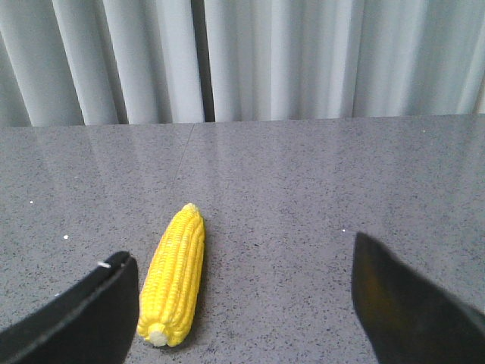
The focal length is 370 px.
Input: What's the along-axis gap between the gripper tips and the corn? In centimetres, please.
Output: 18.4 cm
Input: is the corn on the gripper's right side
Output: no
